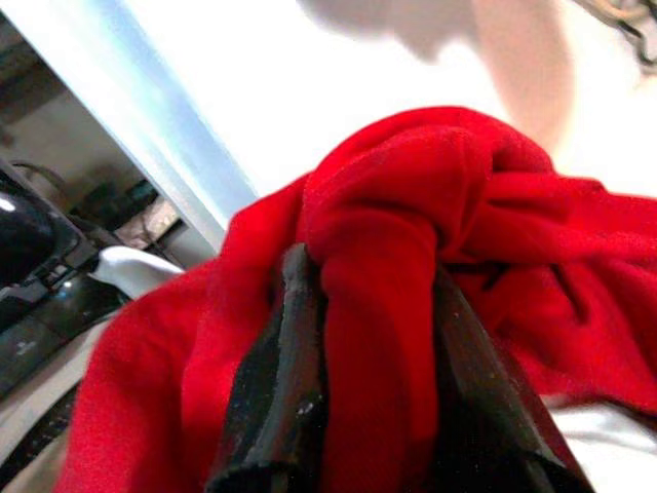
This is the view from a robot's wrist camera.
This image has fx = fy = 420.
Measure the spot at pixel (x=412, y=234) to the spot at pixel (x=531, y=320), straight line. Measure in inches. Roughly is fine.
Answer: 2in
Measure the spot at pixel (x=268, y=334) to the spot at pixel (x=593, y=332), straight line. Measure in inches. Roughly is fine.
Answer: 3in
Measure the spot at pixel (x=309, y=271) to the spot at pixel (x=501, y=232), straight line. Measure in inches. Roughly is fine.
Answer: 2in
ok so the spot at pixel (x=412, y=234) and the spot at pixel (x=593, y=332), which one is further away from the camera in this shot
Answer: the spot at pixel (x=593, y=332)
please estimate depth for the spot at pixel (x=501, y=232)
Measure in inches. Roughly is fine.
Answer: 4in
